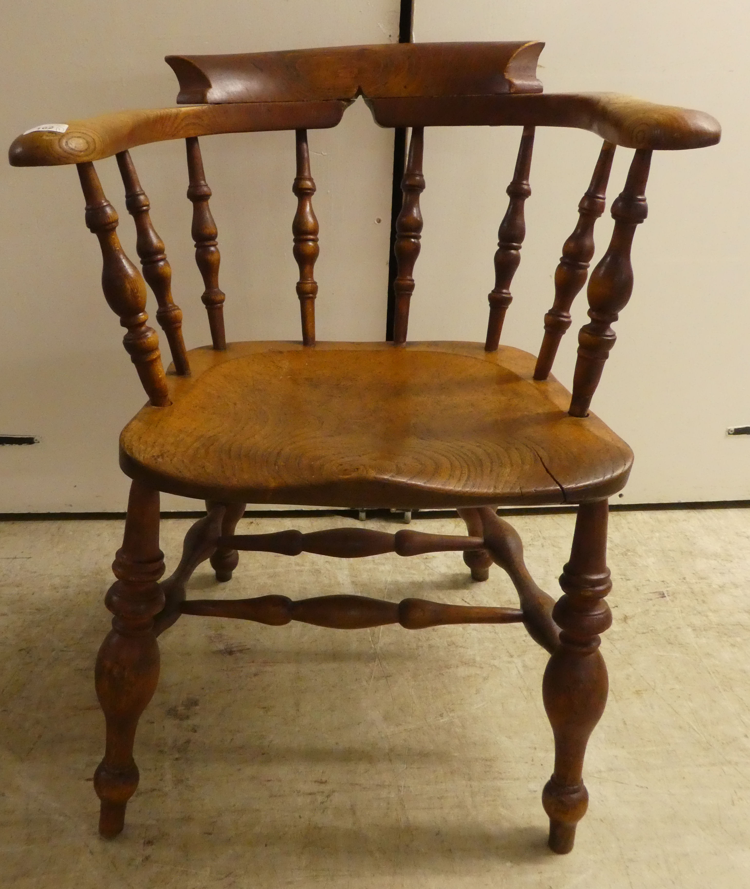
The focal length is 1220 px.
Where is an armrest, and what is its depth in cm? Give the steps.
Pixel: (560, 111)
Endpoints: (365, 100), (720, 127)
Span in pixels = √((720 − 365)² + (127 − 100)²) = 356 px
Physical span ≈ 33.5 cm
Distance from the camera = focal length × physical span ÷ span in pixels = 1220 × 33.5 ÷ 356 = 114.8 cm
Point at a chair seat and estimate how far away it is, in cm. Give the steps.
Pixel: (372, 428)
Endpoints: (131, 420), (628, 449)
Span in pixels = √((628 − 131)² + (449 − 420)²) = 498 px
Physical span ≈ 44.7 cm
Distance from the camera = focal length × physical span ÷ span in pixels = 1220 × 44.7 ÷ 498 = 109.5 cm
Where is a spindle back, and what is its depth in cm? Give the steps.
Pixel: (394, 106)
Endpoints: (15, 164), (713, 143)
Span in pixels = √((713 − 15)² + (164 − 143)²) = 698 px
Physical span ≈ 72.2 cm
Distance from the camera = focal length × physical span ÷ span in pixels = 1220 × 72.2 ÷ 698 = 126.2 cm
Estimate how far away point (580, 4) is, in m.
1.429
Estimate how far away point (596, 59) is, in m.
1.455
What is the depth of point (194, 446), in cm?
106.5
